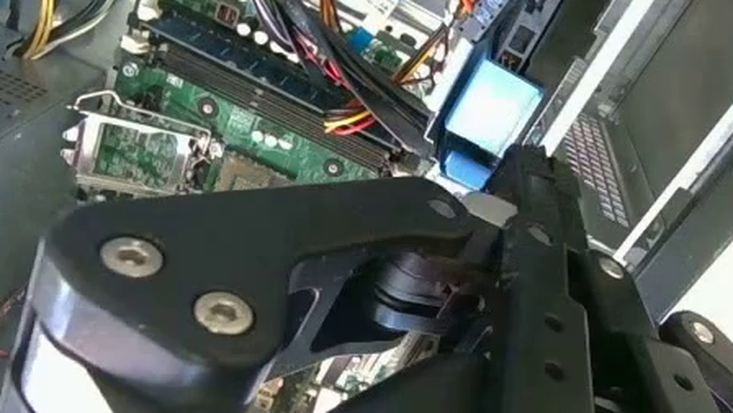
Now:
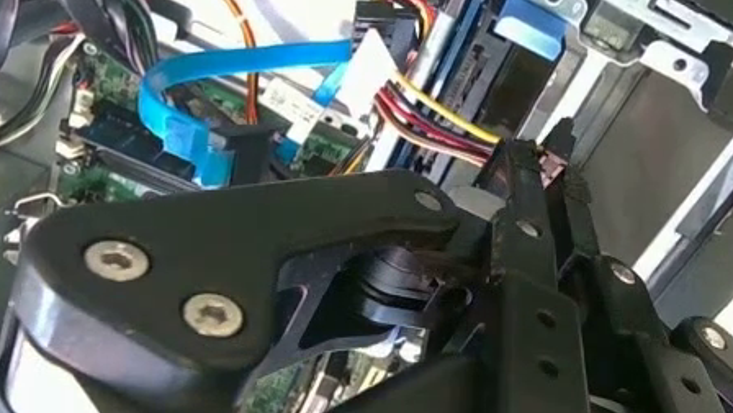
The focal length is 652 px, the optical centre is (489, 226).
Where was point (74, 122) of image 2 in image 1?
[143, 14]
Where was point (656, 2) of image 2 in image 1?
out of view
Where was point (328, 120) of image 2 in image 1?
[388, 29]
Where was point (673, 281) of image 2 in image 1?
out of view
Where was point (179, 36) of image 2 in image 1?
out of view
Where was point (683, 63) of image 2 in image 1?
out of view
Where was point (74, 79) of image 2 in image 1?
out of view
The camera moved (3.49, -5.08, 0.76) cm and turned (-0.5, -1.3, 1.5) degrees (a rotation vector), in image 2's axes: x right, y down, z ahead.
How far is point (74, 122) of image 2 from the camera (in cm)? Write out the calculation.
Same point in image 1: (143, 14)
Lens distortion: small
With the camera's turn undone = (143, 14) rotated by (0.5, 1.3, -1.5) degrees = (155, 19)
Disparity in y = 19 - 122 = -103 px
Pixels from centre = 19 - 226 = -207 px
Depth = (focal length · move down - pixels from centre · move ahead) / disparity = (652 · (-5.08) - (-207) · 0.76) / (-103) = (-3312.16 - (-157.32)) / (-103) = -3154.84 / (-103) = 30.6 cm
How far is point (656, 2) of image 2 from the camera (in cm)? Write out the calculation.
Same point in image 1: out of view, so can't triangulate
Depth by eye ≈ 14.3 cm
